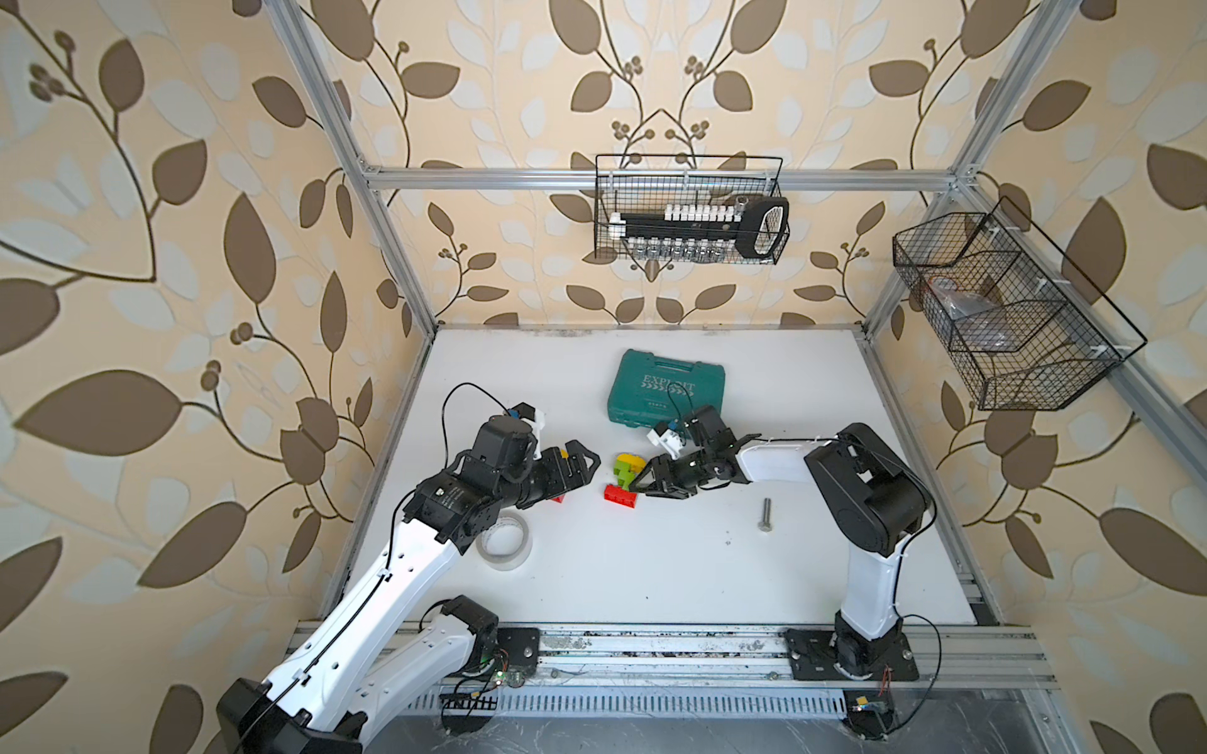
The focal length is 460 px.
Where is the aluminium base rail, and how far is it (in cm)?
(573, 657), 76.6 cm
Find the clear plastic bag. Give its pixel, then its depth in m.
(980, 321), 0.710 m
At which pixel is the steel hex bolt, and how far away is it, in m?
(765, 524), 0.881 m
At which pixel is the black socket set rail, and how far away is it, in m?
(757, 226), 0.850 m
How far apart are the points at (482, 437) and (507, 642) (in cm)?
41.7
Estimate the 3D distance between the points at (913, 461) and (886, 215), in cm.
54.1
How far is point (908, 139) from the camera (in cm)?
88.0
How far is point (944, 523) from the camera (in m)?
0.922
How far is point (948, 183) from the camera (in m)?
0.926
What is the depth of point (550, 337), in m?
1.214
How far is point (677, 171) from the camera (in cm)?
92.0
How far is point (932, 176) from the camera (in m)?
0.922
